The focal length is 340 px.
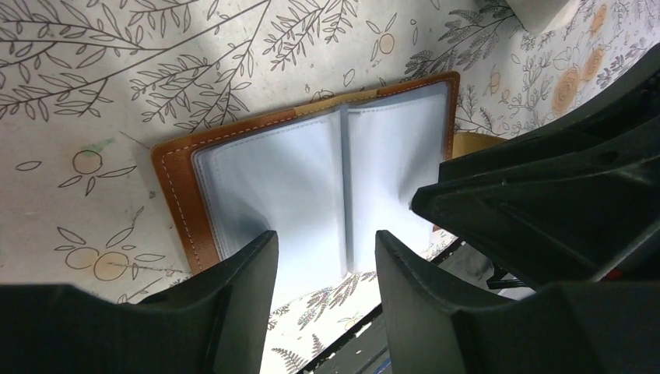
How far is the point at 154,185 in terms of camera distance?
125 millimetres

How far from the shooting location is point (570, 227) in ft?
0.459

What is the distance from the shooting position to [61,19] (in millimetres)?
94

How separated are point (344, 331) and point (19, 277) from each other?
0.179 m

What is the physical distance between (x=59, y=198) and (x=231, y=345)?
0.265 feet

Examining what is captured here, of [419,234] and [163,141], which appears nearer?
[163,141]

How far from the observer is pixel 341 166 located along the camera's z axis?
0.164 meters

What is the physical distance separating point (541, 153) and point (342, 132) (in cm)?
9.7

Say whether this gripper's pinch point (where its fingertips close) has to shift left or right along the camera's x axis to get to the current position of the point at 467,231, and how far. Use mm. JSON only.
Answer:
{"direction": "right", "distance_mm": 68}

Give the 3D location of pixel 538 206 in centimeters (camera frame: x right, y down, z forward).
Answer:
(8.9, 0.7, 14.2)

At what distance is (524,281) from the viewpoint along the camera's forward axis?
0.488ft

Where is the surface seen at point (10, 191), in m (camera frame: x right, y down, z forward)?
(-0.099, 0.000, 0.102)

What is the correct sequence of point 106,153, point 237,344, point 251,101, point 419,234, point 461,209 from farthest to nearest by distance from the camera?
point 419,234 → point 461,209 → point 251,101 → point 106,153 → point 237,344

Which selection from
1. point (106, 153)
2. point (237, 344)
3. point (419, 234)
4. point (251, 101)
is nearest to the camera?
point (237, 344)

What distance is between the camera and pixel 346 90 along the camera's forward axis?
15.6 cm

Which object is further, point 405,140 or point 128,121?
point 405,140

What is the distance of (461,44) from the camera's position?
0.187 meters

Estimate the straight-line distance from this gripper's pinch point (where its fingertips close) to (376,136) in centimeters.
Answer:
5.3

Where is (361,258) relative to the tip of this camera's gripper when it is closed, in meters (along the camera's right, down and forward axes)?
(0.020, 0.021, 0.047)

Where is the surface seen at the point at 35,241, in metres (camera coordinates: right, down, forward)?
(-0.099, 0.017, 0.110)

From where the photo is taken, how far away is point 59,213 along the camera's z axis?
4.37 inches

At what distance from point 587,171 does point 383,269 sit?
8.4cm

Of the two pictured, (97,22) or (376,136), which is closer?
(97,22)

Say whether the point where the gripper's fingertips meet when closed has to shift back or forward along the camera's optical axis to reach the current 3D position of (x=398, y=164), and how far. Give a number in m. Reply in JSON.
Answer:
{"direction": "forward", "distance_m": 0.031}

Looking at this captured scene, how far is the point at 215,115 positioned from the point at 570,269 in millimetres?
159

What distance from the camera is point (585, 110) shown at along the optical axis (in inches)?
6.06

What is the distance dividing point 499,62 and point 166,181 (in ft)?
0.677
